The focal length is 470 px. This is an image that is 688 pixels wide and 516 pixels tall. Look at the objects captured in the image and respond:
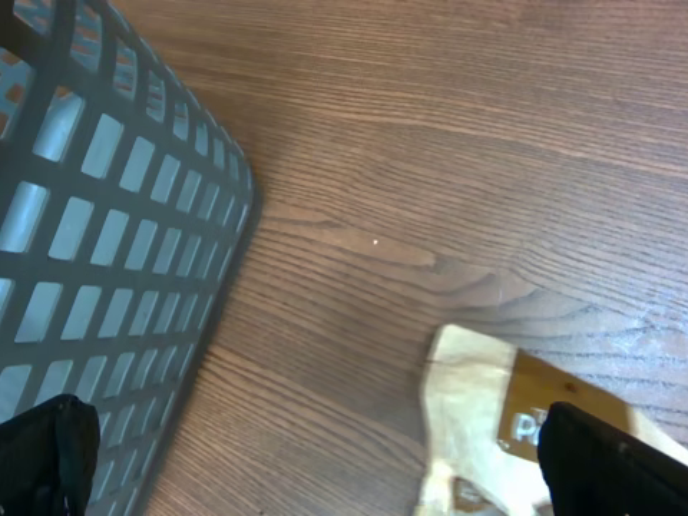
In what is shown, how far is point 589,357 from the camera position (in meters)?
0.294

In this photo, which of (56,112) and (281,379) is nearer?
(56,112)

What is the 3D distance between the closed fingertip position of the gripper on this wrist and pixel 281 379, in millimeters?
260

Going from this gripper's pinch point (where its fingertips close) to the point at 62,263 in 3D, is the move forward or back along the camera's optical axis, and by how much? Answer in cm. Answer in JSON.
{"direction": "forward", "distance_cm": 8.8}

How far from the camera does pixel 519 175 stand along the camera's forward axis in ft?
1.055

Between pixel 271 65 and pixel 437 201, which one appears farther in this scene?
pixel 271 65

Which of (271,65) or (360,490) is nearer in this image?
(360,490)

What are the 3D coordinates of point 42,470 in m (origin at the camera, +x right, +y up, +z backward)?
(-0.053, -0.037, -0.078)

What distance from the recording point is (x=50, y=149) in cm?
16.1

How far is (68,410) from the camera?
0.279ft

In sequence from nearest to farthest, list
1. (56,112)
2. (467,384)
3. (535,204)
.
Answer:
1. (56,112)
2. (467,384)
3. (535,204)

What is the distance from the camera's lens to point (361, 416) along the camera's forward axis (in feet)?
1.067

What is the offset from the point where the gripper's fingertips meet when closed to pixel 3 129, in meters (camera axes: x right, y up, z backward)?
(-0.103, 0.075, -0.047)

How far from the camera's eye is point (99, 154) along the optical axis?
18.3 cm

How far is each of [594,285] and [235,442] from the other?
0.272 m

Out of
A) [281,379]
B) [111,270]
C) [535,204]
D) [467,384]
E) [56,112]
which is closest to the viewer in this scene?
[56,112]

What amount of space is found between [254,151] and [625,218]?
270mm

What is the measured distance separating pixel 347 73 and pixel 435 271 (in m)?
0.171

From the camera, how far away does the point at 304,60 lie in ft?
1.250

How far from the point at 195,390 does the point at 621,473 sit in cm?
33.9

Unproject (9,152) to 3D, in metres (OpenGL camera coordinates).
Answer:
(-0.111, 0.035, -0.147)

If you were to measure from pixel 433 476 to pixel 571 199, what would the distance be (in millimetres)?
200

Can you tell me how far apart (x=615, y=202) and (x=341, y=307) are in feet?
0.625

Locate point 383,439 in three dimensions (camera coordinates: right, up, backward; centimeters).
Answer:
(2.6, -12.4, -31.9)

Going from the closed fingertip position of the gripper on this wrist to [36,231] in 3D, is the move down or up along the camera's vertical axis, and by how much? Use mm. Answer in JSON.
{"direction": "up", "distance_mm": 44}

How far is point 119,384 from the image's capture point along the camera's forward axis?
0.248 meters

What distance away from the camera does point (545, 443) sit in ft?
0.319
